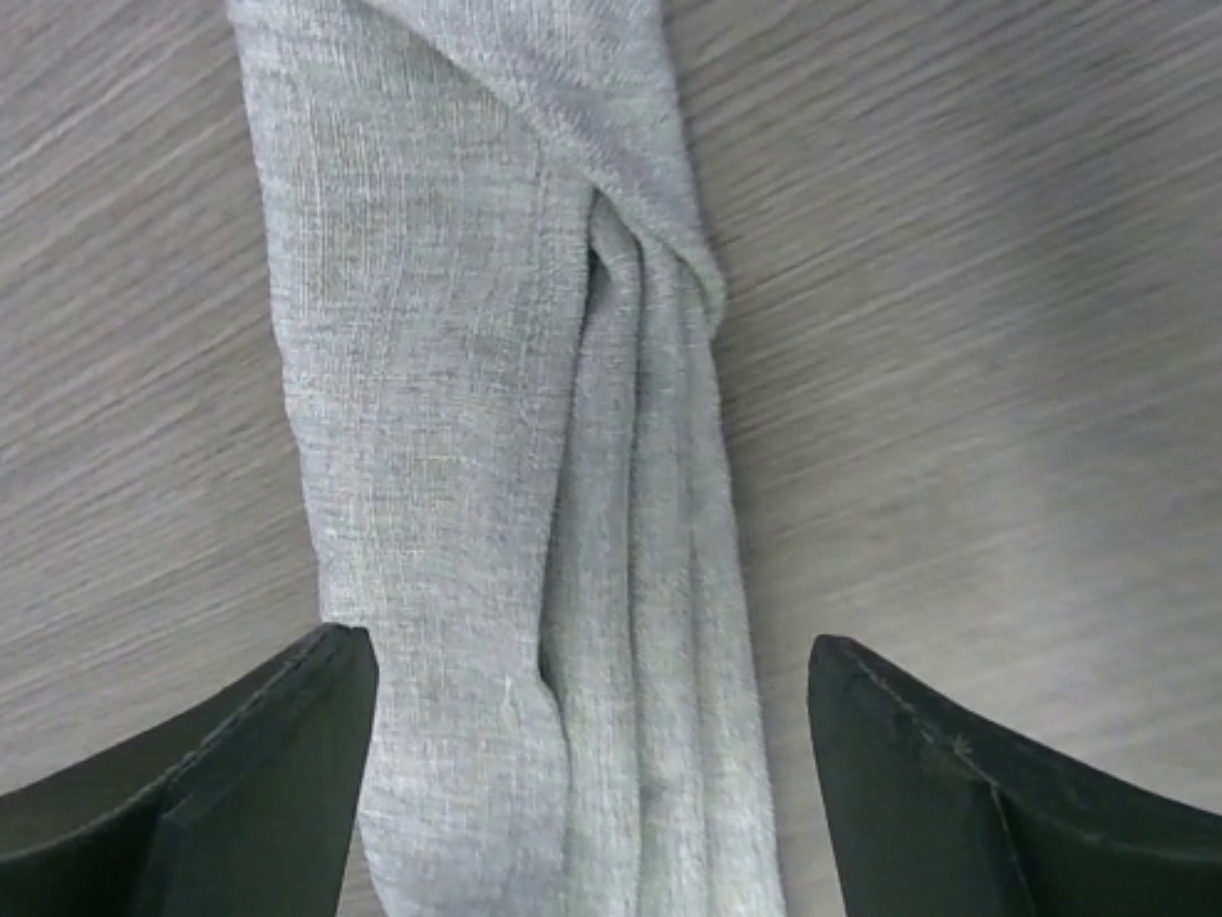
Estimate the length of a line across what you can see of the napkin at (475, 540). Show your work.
Real size ≈ 8.2 cm
Endpoints: (319, 564), (731, 502)
Size in the image = √((731 - 319)² + (564 - 502)²) = 417 px
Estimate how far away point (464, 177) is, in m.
0.17
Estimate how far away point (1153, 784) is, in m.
0.19
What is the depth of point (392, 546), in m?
0.19
